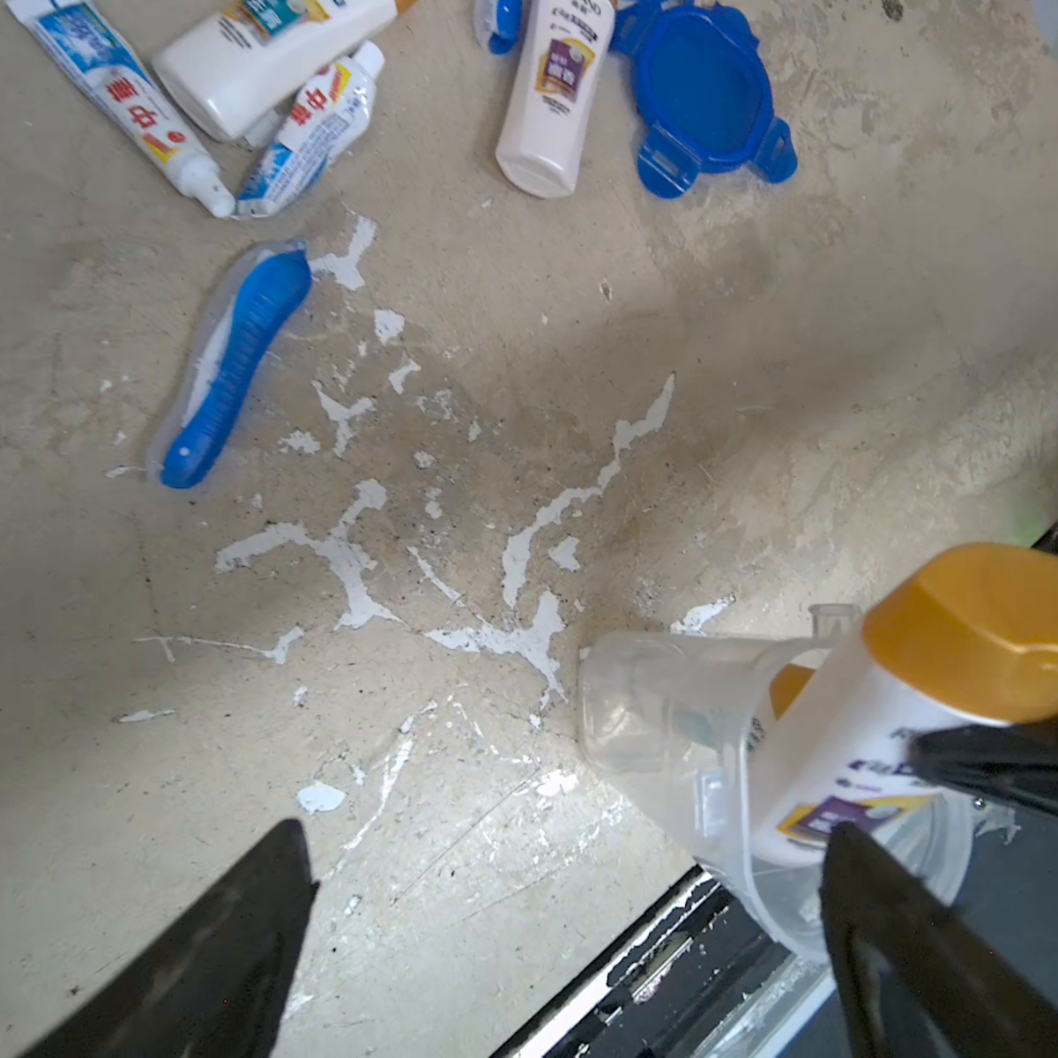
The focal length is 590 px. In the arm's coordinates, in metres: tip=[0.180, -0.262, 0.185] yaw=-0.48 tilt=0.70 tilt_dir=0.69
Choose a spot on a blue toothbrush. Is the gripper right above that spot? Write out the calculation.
Blue toothbrush: pixel (237, 367)
Spot straight below the gripper: (442, 714)
Error right in the picture ≈ -0.087 m
Error up in the picture ≈ 0.131 m
Picture right, in the arm's axes = (cos(yaw), sin(yaw)) = (cos(-0.48), sin(-0.48)) = (0.887, -0.462)
Picture up, in the arm's axes = (-sin(yaw), cos(yaw)) = (0.462, 0.887)
Move = error right * picture right + error up * picture up = -0.087 * (0.887, -0.462) + 0.131 * (0.462, 0.887) = (-0.017, 0.156) m
Goal = tip + move = (0.180, -0.262) + (-0.017, 0.156) = (0.163, -0.106) m
Distance to move = sqrt((-0.017)^2 + 0.156^2) = 0.157 m
Lined up (within 0.02 m)? 0.157 >= 0.02, so no
